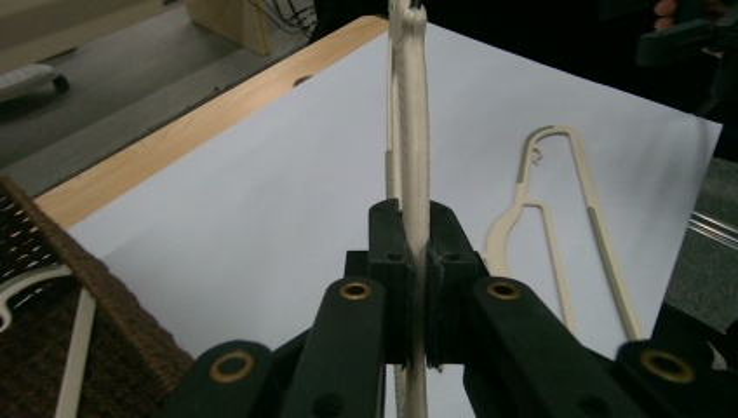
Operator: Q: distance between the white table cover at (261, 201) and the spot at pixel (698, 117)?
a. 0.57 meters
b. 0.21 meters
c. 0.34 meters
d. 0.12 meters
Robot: a.
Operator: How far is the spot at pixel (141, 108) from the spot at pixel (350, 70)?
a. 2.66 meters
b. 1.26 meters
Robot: b.
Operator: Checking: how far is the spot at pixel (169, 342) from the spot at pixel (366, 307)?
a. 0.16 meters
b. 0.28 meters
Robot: b.
